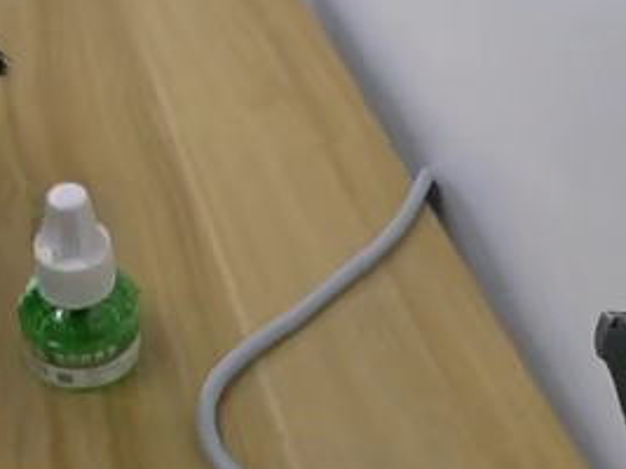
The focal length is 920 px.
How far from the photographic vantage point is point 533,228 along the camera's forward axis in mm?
404

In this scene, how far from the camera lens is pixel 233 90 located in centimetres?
47.1

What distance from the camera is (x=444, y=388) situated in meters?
0.34

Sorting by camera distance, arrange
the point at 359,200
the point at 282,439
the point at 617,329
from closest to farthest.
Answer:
the point at 617,329 < the point at 282,439 < the point at 359,200

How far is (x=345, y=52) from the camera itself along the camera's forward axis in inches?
23.41

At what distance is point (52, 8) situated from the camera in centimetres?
51.6

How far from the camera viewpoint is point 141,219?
39.5cm

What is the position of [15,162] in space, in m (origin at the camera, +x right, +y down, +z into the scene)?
(-0.137, -0.033, 0.415)

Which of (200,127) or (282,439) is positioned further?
(200,127)

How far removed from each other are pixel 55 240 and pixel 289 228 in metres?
0.12

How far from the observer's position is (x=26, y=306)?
32.3 centimetres

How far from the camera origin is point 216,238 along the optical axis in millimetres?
391

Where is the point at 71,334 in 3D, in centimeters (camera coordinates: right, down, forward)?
(-8.5, 3.5, 31.8)

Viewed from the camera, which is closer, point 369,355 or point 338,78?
point 369,355

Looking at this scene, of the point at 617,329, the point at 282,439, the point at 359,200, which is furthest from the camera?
the point at 359,200

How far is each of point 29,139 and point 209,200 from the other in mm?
95

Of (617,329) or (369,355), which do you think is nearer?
(617,329)

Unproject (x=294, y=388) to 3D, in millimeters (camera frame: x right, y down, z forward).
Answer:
(-7, 57, 338)

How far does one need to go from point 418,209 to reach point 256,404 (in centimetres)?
12.8

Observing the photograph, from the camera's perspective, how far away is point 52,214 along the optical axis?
11.66 inches

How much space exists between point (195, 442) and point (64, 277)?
73mm

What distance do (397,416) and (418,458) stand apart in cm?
1.8

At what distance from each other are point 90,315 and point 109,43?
0.22 metres
